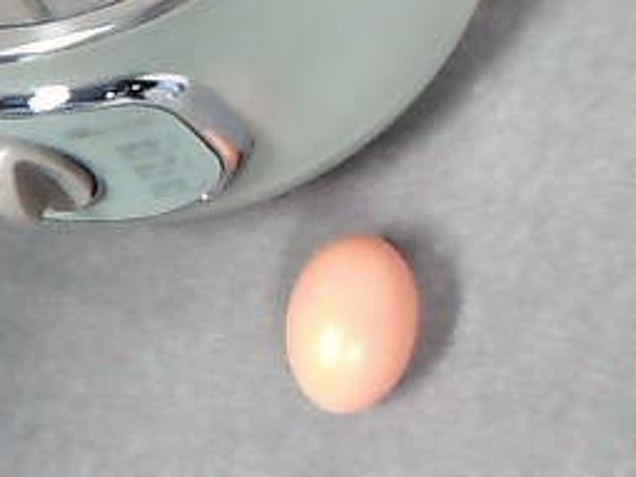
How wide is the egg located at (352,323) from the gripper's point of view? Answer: To fit around the egg located at (352,323), the fingers should spread 4.3 cm.
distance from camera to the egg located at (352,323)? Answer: In camera coordinates, the egg located at (352,323) has a depth of 35.1 cm.
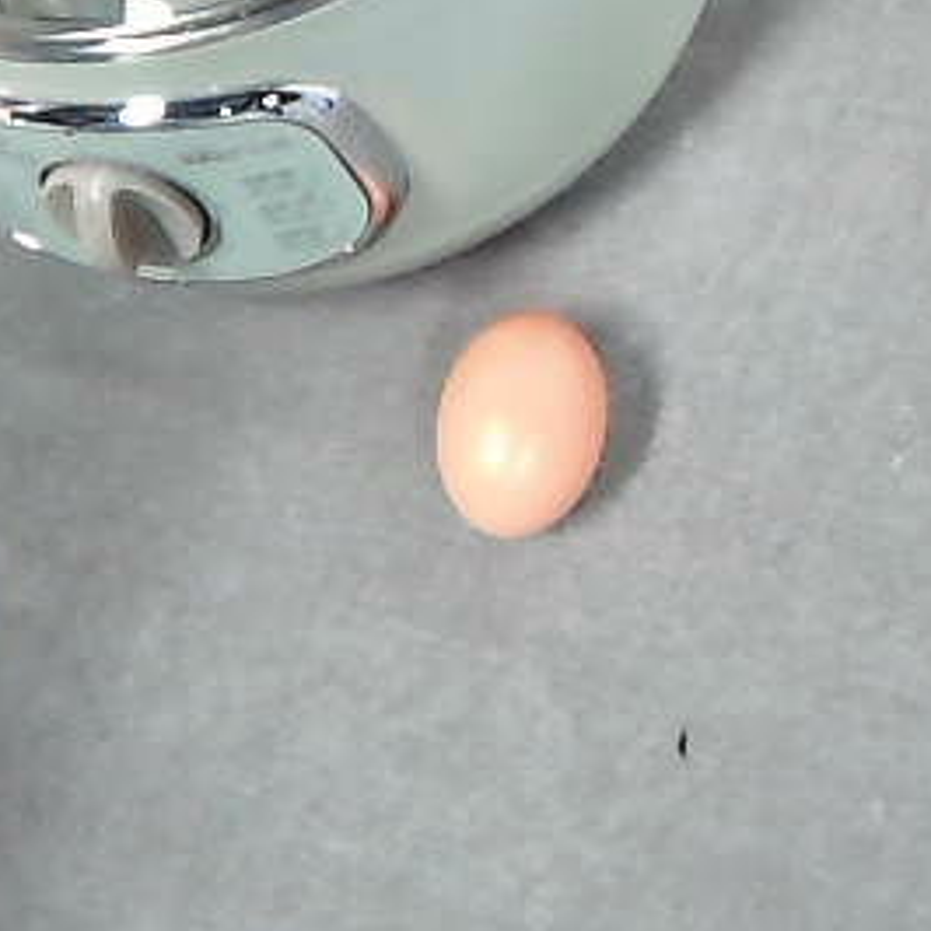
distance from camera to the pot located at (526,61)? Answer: In camera coordinates, the pot located at (526,61) has a depth of 37.6 cm.
